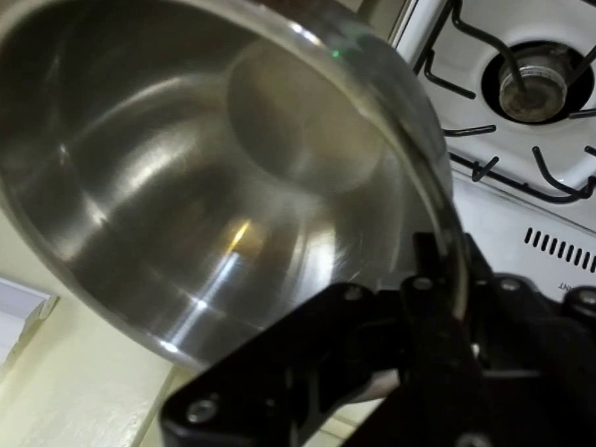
Prompt: For someone facing the lens head-on, which arm, right or left, could reach the burner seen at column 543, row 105 without crossing their body?
Response: Left

Prompt: If something struck the burner on its left as seen in the photo, would the burner move toward the edge or the middle of the frame?
Response: The edge

